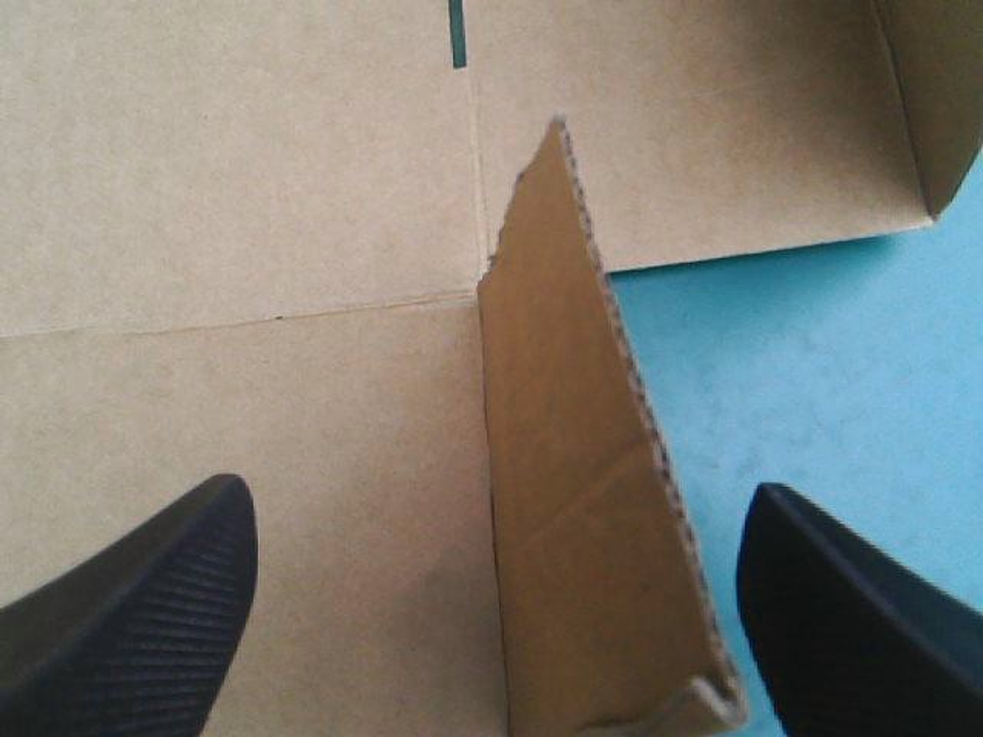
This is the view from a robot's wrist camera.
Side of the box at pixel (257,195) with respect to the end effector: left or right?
left

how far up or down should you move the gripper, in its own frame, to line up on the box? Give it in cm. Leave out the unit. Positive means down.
-3.8

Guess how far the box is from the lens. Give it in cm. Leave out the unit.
19.3

